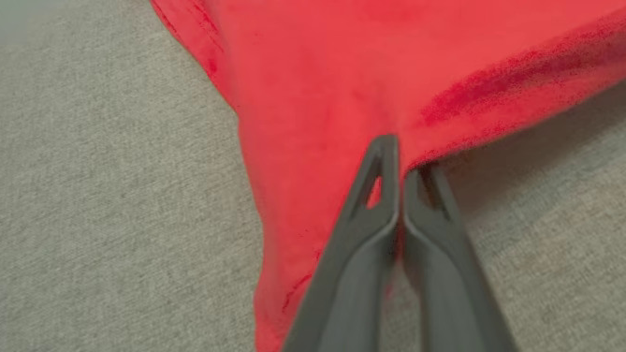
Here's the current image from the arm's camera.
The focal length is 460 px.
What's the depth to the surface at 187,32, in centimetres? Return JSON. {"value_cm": 23.3}
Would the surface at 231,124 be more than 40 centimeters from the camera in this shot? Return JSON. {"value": false}
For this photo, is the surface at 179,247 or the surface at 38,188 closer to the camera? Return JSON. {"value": "surface at 179,247"}
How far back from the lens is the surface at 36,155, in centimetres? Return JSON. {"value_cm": 21.9}
